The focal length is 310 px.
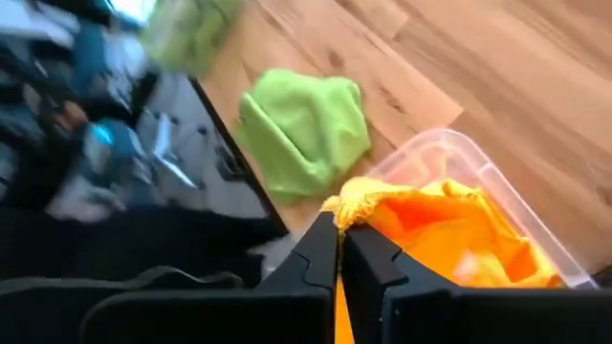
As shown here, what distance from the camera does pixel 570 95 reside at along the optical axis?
0.308 m

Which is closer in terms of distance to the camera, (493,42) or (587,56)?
(587,56)

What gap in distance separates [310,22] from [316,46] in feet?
0.155

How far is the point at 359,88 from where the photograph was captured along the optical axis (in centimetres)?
45.6

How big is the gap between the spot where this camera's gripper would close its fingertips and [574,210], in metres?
0.315

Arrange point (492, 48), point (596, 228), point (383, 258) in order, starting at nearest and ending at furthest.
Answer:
1. point (383, 258)
2. point (596, 228)
3. point (492, 48)

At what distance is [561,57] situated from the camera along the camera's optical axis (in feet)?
1.027

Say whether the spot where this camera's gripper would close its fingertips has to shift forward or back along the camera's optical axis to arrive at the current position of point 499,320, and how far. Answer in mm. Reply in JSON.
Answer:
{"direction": "back", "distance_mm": 74}

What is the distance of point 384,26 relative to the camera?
0.435 meters

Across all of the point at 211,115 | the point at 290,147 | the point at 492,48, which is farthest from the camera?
the point at 211,115

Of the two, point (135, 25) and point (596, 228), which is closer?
point (596, 228)

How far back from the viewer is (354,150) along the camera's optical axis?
0.426 metres

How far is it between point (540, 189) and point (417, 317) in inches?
13.86

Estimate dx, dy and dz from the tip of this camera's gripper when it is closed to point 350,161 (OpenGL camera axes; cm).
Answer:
(4.2, 3.5, -31.4)

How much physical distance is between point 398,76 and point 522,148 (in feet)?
0.575

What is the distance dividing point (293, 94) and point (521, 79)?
0.963 feet

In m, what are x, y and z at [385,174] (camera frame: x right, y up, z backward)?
(0.101, -0.002, -0.425)

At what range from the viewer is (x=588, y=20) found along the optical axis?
302mm

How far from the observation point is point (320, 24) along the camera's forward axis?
506 millimetres

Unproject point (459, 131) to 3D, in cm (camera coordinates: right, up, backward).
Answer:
(17.6, 5.0, -37.1)

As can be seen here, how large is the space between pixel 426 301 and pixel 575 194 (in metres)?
0.355

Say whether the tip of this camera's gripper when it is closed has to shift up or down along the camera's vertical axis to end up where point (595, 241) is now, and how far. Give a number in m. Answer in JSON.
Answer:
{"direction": "down", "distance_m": 0.047}

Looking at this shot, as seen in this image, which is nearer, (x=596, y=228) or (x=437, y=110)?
(x=596, y=228)

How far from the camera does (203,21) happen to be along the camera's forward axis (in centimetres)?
59.9

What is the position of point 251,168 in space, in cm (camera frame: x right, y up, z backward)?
(-11.8, 0.8, -59.8)

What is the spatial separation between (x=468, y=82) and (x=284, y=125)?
0.257 meters

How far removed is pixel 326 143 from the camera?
426 mm
